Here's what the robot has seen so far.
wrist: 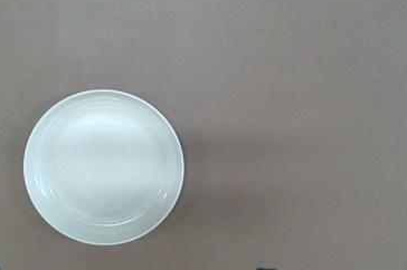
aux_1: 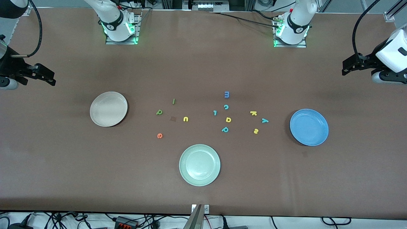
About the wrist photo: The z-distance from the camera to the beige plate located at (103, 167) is 0.56m.
